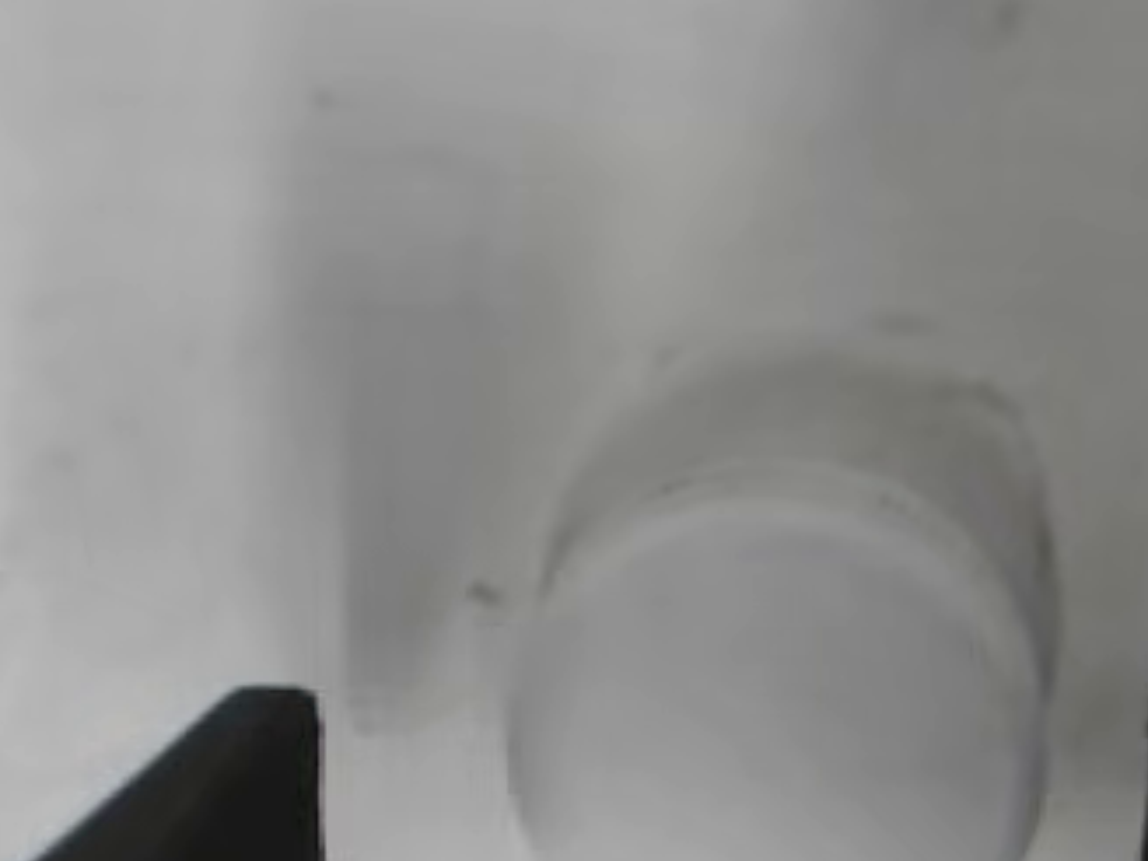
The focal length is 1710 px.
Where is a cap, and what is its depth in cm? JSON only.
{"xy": [782, 729], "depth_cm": 12.2}
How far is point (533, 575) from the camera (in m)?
0.132
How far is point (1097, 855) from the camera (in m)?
0.133
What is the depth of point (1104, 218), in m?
0.120
